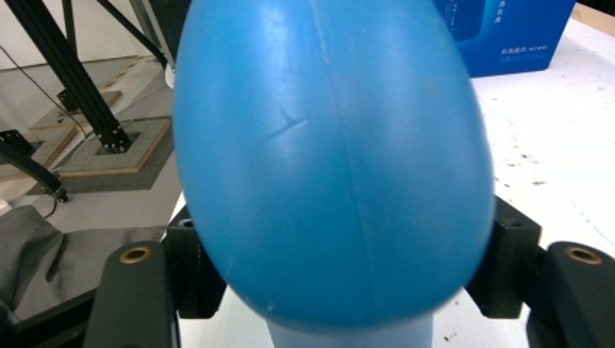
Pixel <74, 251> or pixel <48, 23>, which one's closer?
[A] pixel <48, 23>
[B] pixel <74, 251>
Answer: B
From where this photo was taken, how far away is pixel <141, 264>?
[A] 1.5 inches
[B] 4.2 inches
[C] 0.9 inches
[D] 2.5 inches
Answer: D
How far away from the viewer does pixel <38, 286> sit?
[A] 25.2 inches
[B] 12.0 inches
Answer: B
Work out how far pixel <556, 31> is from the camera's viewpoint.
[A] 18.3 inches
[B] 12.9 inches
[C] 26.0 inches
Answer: B
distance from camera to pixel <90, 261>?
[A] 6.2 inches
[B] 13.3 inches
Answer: B
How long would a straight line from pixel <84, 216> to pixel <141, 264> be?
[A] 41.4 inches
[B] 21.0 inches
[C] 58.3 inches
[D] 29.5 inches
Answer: C
